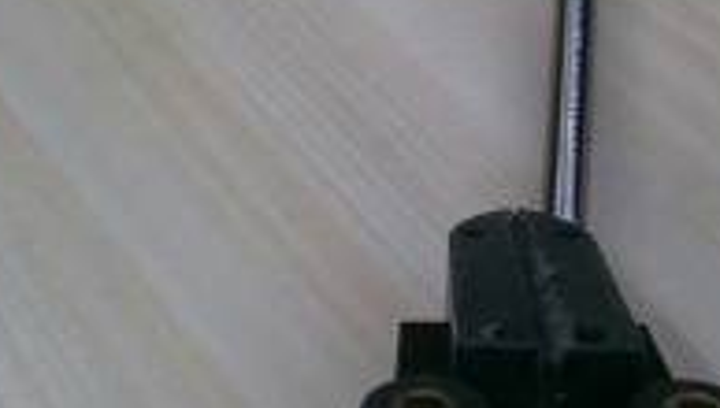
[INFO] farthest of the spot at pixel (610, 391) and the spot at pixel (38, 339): spot at pixel (38, 339)
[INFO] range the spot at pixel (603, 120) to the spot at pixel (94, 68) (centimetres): 8.9
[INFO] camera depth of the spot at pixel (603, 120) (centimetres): 13.4
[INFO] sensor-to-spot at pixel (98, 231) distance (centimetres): 13.4
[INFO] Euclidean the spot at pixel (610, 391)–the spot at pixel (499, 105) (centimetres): 7.4
